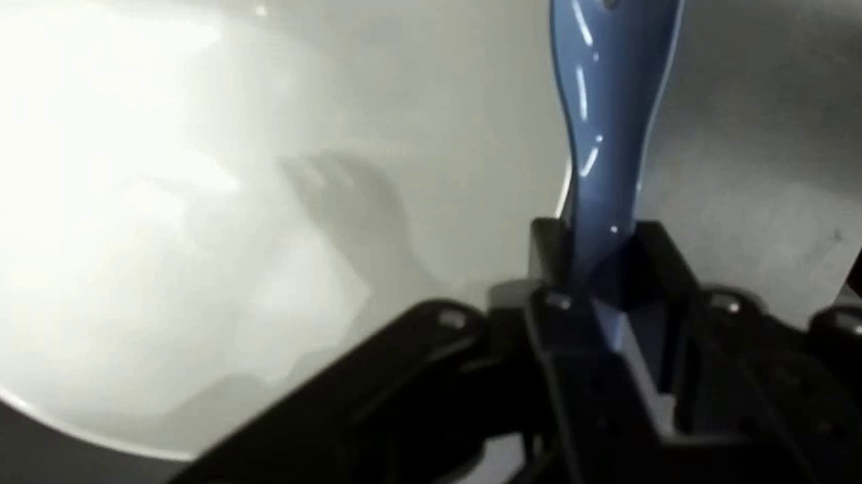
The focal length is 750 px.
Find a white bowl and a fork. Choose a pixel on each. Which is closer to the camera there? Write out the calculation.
White bowl: pixel (198, 121), depth ≈ 24.5 cm
Fork: pixel (614, 6), depth ≈ 15.2 cm
Comparison: 15.2 < 24.5
Closer to the camera: fork
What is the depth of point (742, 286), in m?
0.33
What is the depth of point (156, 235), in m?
0.23
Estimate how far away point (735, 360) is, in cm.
10.9
